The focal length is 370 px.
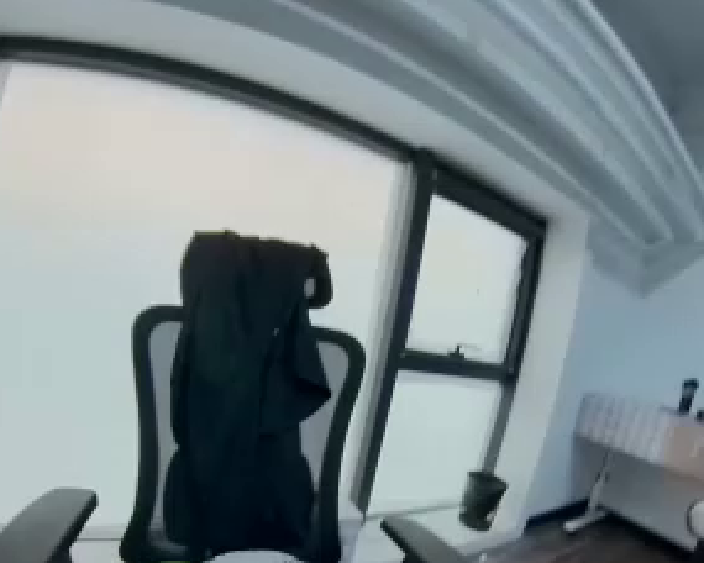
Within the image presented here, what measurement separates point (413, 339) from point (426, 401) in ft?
1.002

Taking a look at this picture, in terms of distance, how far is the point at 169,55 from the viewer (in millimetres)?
1031

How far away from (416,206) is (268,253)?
2.684 feet

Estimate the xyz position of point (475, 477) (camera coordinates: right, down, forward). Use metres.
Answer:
(0.626, 0.925, 1.610)

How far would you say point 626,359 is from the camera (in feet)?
6.833

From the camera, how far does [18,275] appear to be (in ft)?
2.847

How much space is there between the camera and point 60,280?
0.931 m

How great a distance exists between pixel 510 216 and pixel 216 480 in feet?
5.598

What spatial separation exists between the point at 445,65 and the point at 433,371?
117.2 centimetres

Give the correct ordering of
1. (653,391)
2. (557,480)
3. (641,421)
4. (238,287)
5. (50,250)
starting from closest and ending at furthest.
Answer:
1. (238,287)
2. (50,250)
3. (641,421)
4. (557,480)
5. (653,391)

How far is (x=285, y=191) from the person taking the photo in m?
1.300

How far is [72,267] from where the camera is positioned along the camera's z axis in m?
0.951

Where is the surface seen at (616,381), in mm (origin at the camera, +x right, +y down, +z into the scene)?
(1656, 531, 2034)

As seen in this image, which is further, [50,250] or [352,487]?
[352,487]

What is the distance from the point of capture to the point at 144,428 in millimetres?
584

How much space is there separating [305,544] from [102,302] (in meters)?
0.901

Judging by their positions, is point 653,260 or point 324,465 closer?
point 324,465

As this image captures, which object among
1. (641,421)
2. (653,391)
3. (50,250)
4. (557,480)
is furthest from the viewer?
(653,391)

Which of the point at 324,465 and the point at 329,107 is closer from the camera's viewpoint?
the point at 324,465

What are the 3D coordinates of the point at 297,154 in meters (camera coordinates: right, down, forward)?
(-0.183, -0.449, 1.325)

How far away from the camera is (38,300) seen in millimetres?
893

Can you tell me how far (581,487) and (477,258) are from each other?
5.422 ft

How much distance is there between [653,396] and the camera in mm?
2014
